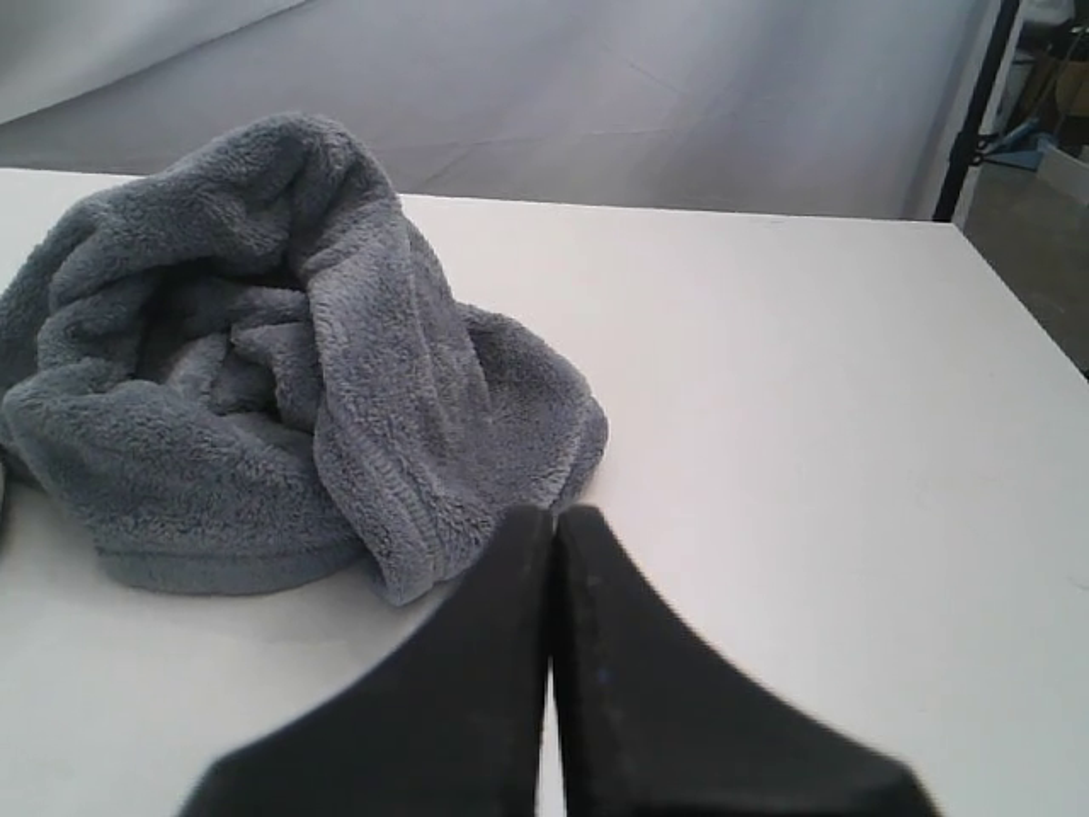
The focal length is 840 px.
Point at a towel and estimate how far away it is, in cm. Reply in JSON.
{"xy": [257, 358], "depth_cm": 37.7}
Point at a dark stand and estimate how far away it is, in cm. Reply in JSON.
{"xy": [974, 106], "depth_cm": 103.9}
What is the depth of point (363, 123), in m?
1.126
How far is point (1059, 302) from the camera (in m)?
2.313
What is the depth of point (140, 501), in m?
0.325
